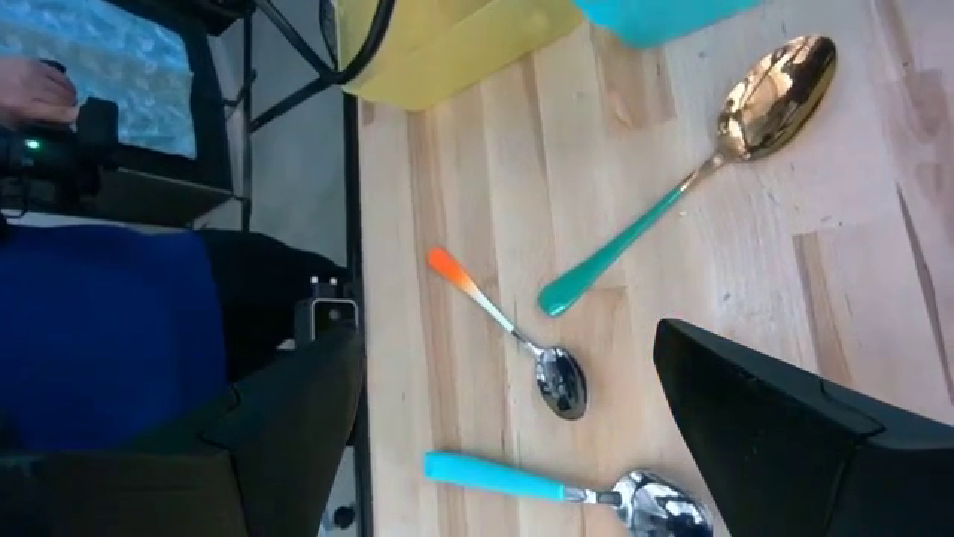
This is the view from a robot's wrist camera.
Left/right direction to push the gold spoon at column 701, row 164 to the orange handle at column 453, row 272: left.
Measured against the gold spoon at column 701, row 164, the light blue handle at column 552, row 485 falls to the left in the image.
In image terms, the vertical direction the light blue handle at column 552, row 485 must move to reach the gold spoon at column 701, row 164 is up.
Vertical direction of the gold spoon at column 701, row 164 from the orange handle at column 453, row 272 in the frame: up
